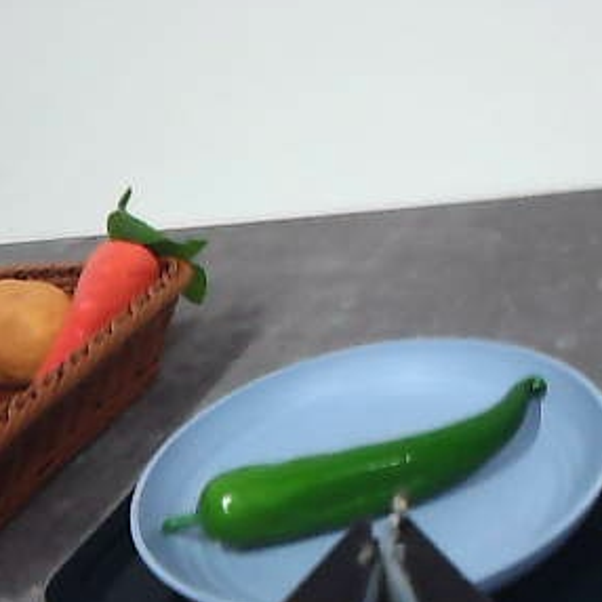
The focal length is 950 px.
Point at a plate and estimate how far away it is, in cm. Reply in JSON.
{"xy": [327, 413], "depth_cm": 45.6}
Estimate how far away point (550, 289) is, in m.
0.574
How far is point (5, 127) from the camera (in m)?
0.835
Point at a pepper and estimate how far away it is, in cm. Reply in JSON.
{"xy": [356, 472], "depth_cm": 37.5}
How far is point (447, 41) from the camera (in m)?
0.708
